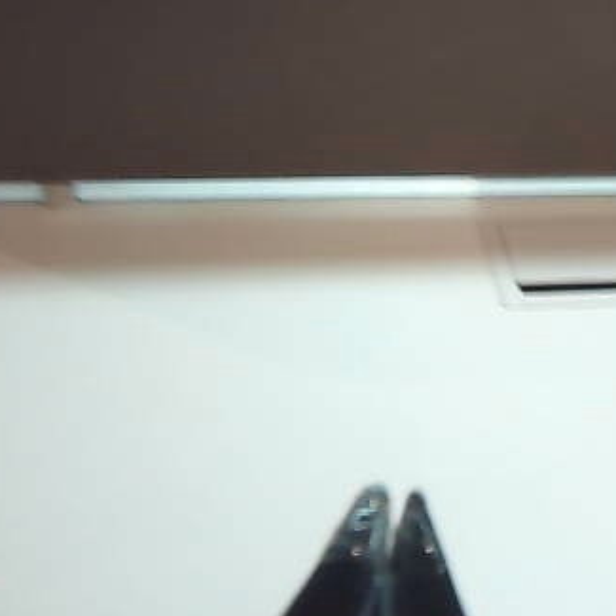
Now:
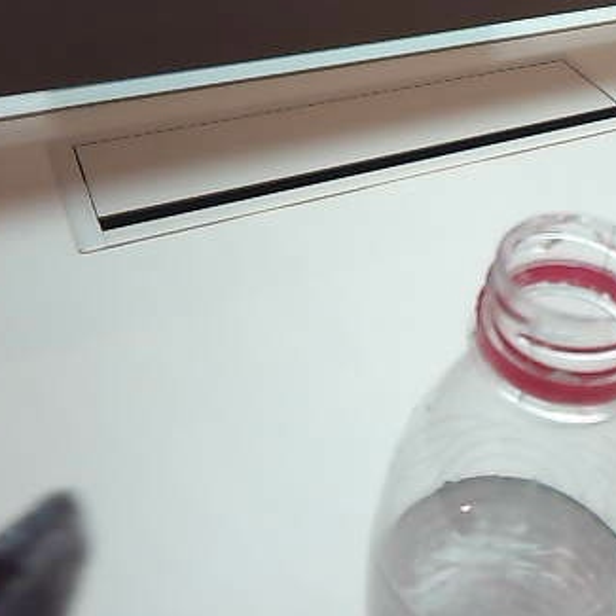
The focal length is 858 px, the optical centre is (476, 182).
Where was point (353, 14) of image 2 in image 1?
out of view
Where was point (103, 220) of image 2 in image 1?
[523, 288]
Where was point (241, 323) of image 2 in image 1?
out of view
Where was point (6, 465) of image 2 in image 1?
[457, 462]
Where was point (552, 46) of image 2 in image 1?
out of view
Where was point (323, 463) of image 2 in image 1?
out of view
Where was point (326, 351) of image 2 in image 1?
out of view
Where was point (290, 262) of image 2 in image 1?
out of view
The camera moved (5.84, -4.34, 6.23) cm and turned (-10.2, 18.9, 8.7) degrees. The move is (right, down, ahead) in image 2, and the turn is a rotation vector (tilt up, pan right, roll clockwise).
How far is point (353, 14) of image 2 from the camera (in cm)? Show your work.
Same point in image 1: out of view, so can't triangulate
Estimated depth ≈ 62.9 cm
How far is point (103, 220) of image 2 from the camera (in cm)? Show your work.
Same point in image 1: (523, 288)
Lens distortion: small
Without the rotation = (523, 288) rotated by (10.2, -18.9, -8.7) degrees = (239, 148)
Disparity in x = 239 - 103 = 136 px
Pixels from centre = 239 - 476 = -237 px
Depth = (focal length · move right - pixels from centre · move ahead) / disparity = (858 · 5.84 - (-237) · 6.23) / 136 = (5010.72 - (-1476.51)) / 136 = 6487.23 / 136 = 47.7 cm
